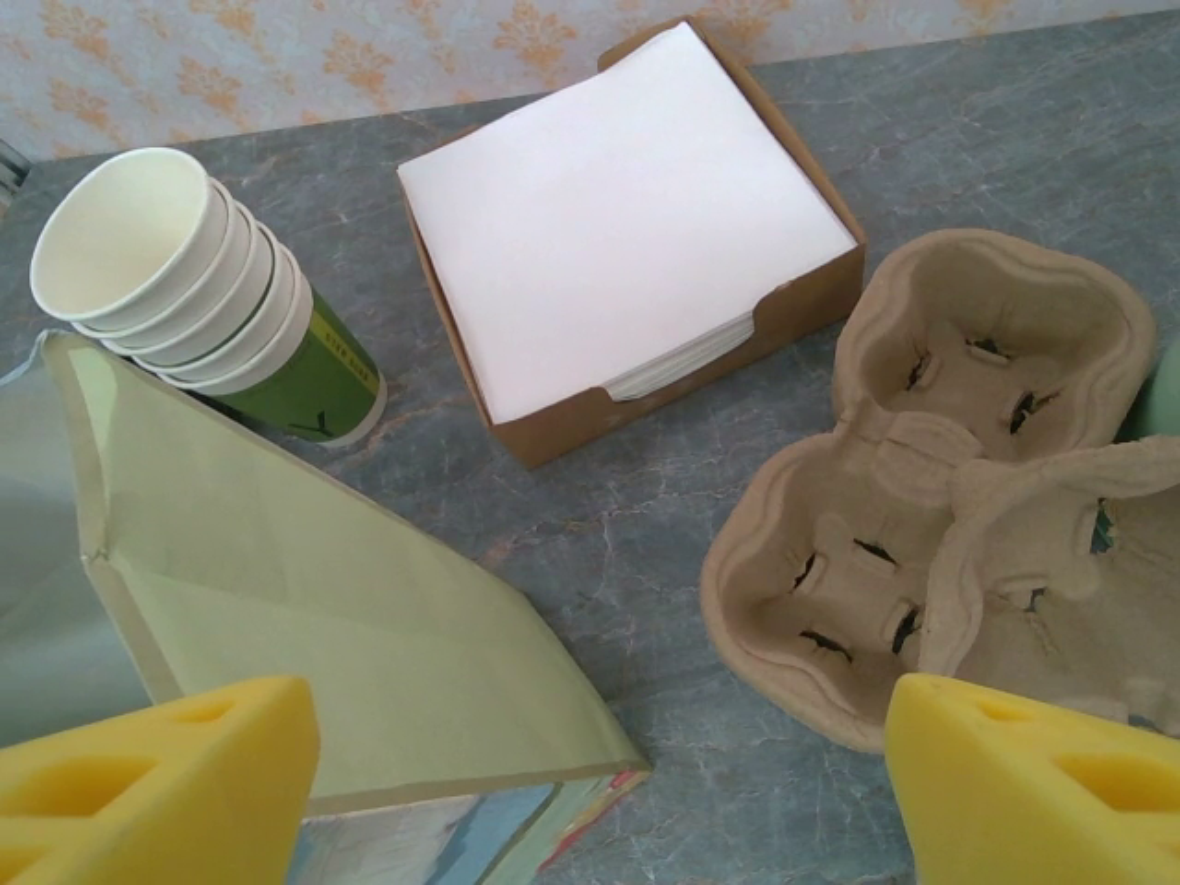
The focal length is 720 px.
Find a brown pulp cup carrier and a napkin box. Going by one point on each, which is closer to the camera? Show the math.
Brown pulp cup carrier: at (989, 349), depth ≈ 32.3 cm
Napkin box: at (817, 299), depth ≈ 36.3 cm
Comparison: 32.3 < 36.3
Answer: brown pulp cup carrier
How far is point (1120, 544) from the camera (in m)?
0.23
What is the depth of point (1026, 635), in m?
0.24
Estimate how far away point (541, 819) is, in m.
0.22
